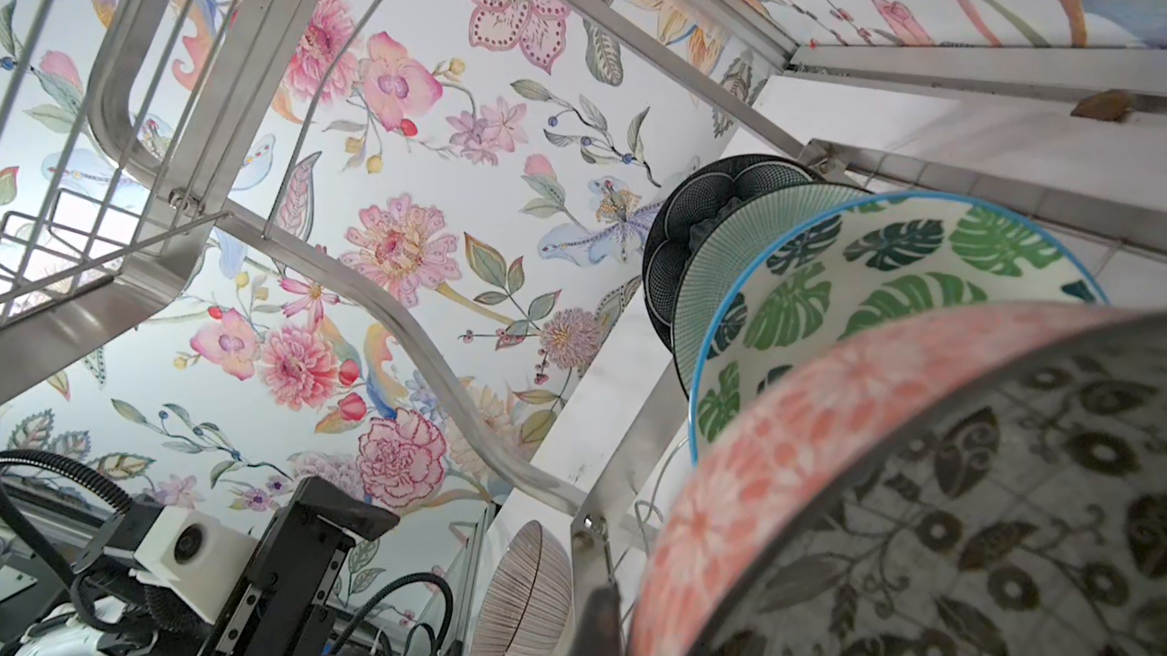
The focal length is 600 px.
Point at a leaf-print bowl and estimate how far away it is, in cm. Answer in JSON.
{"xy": [896, 255], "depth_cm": 19.5}
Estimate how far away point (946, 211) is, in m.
0.17
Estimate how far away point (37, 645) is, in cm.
52.0
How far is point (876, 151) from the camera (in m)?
0.40
